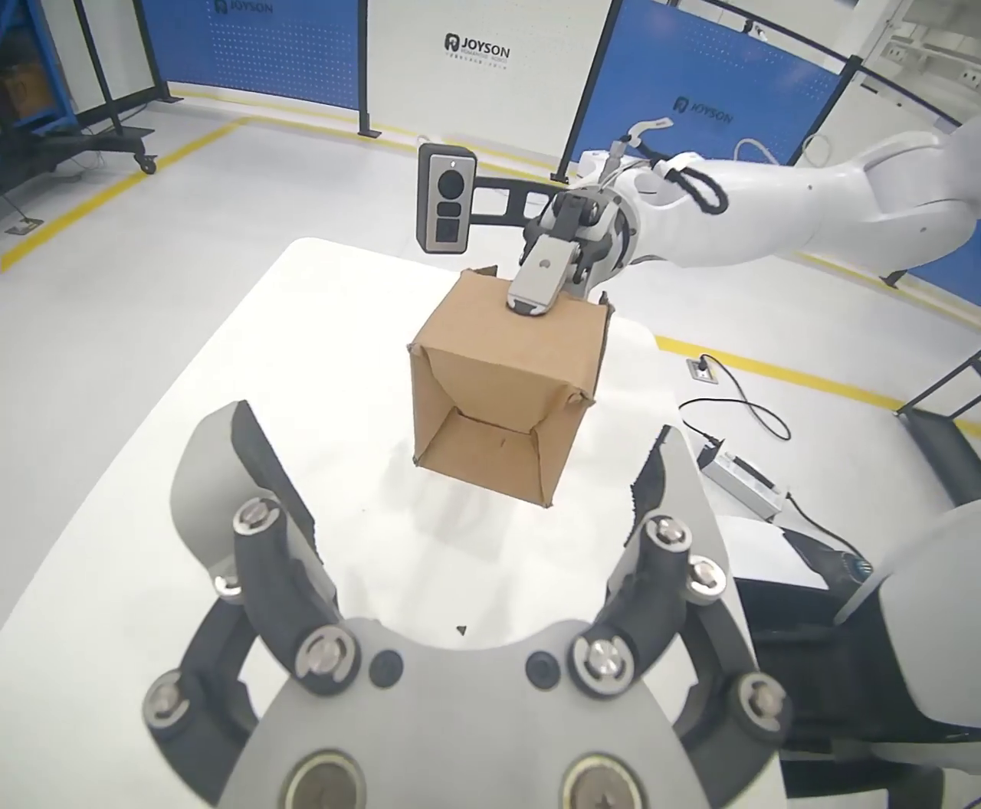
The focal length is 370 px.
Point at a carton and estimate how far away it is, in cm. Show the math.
Position in the image: (504, 361)
Opposite edges: (410, 362), (586, 409)
Apparent span = sqrt((586 - 410)^2 + (409 - 362)^2) = 182 px
Actual span: about 7.5 cm
Distance from the camera = focal length * actual span / apparent span = 370 * 7.5 / 182 = 15.2 cm
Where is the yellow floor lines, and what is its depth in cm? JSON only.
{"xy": [99, 200], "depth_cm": 156.0}
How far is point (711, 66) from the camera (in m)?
2.039
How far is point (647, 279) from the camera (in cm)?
203.2
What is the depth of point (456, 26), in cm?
205.3
